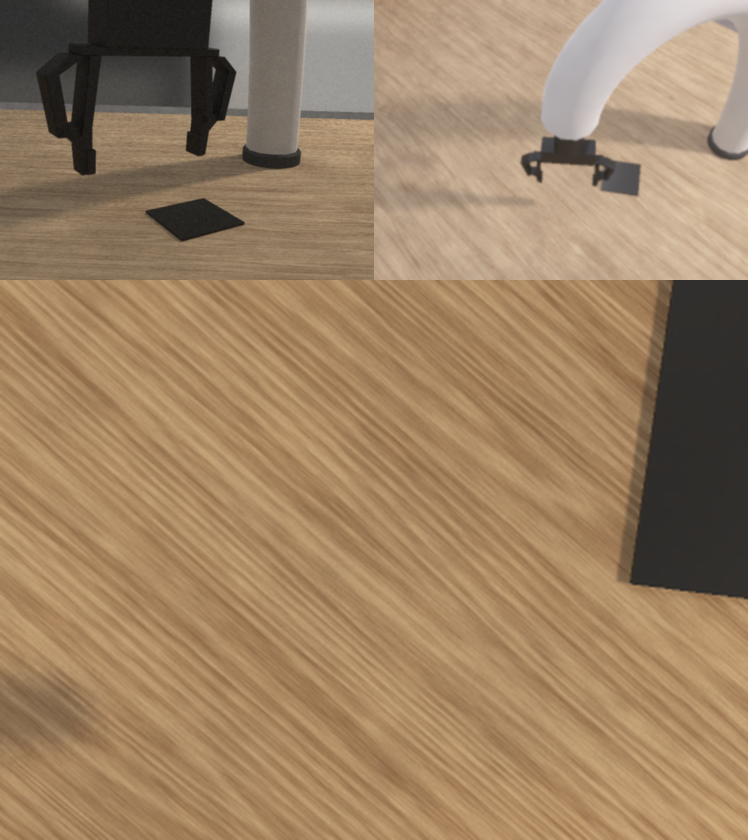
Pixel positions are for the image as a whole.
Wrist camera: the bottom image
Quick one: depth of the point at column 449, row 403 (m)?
Approx. 0.236 metres
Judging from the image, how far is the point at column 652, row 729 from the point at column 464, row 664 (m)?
Approx. 0.048 metres
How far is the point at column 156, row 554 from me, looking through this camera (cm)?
Approx. 24.6 centimetres
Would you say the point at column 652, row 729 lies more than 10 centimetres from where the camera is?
Yep
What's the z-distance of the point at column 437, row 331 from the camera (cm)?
Approx. 23.4 centimetres
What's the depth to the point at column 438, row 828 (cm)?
Approx. 24.5 centimetres
